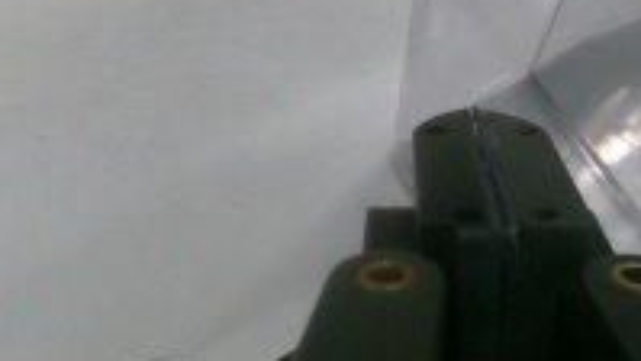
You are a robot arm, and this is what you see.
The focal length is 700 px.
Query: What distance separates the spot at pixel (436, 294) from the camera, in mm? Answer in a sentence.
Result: In camera coordinates, the spot at pixel (436, 294) has a depth of 77 millimetres.
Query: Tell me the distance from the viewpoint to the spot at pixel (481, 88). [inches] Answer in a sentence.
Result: The camera sees the spot at pixel (481, 88) at a depth of 6.5 inches.
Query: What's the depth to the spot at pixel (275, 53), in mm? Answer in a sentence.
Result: Seen from the camera, the spot at pixel (275, 53) lies at a depth of 169 millimetres.
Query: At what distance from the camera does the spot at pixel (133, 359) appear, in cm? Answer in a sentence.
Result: Seen from the camera, the spot at pixel (133, 359) lies at a depth of 13.8 centimetres.
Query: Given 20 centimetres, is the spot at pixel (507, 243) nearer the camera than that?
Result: Yes.
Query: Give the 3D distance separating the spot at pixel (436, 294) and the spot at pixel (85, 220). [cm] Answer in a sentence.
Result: The real-world distance between the spot at pixel (436, 294) and the spot at pixel (85, 220) is approximately 9.6 centimetres.
